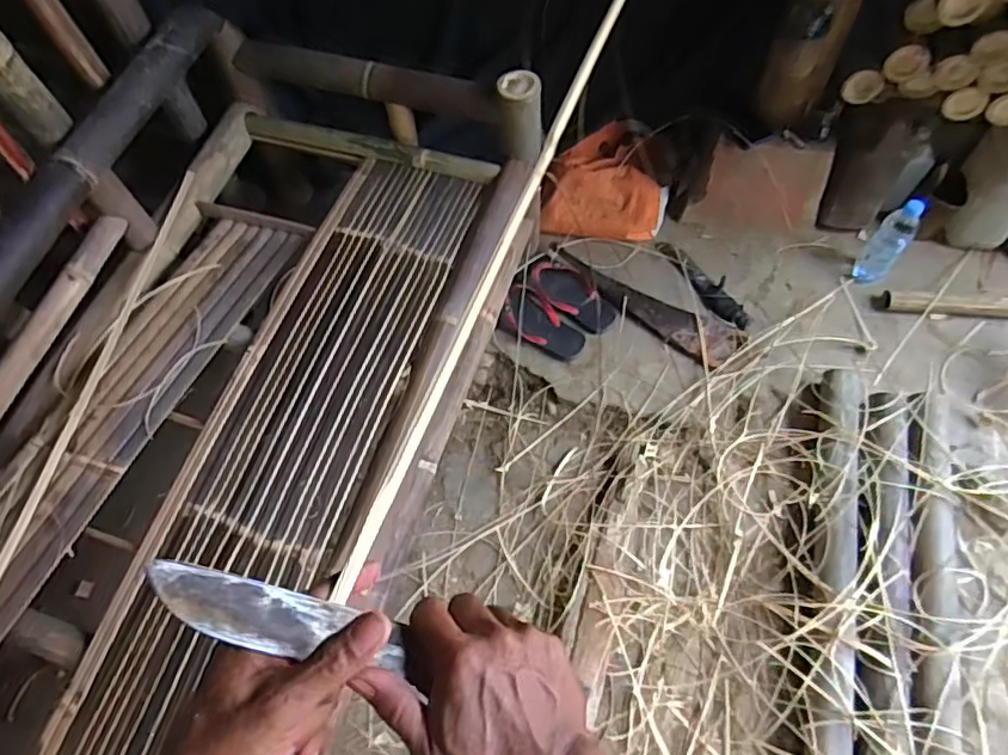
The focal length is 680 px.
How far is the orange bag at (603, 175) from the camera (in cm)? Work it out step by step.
Edge pixels: (542, 194), (668, 195)
Actual span ~ 29.1 cm
Span in the image = sqrt((668 - 542)**2 + (195 - 194)**2) = 126 px
Depth = focal length * actual span / span in the image = 680 * 29.1 / 126 = 157.0 cm
